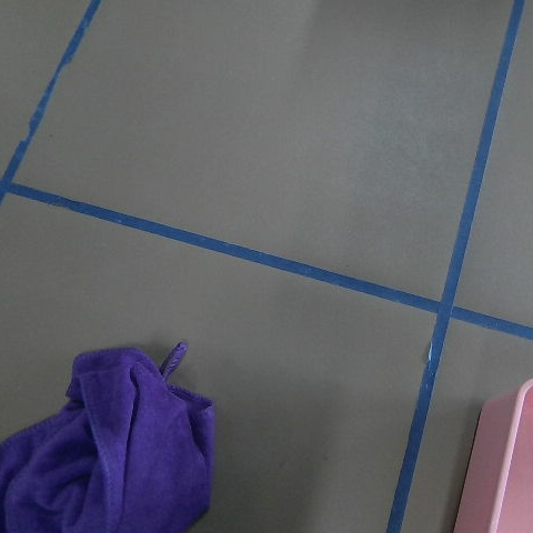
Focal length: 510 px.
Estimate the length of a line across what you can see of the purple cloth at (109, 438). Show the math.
True span ≈ 16.1 cm
Edges: (10, 438), (212, 438)
Apparent span = 212 − 10 = 202 px
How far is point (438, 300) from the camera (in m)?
0.424
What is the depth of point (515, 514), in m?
0.374
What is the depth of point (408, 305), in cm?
42.3
